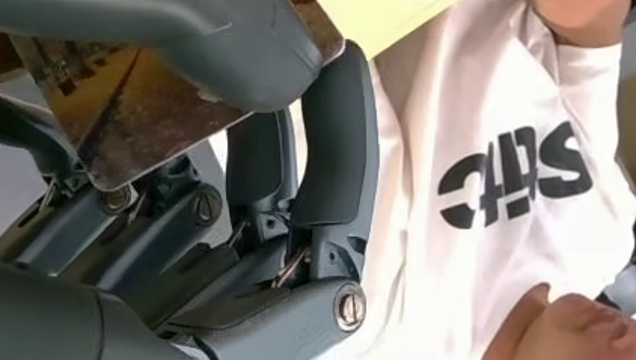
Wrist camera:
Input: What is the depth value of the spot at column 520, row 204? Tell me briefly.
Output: Close to 59.9 cm.
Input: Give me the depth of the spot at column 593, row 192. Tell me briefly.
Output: 63.2 cm or so.
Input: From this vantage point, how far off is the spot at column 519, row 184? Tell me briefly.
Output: Estimated at 59.9 cm.
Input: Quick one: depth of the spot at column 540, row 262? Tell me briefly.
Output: Estimated at 59.4 cm.
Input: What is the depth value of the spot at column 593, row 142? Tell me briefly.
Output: Maybe 63.8 cm.
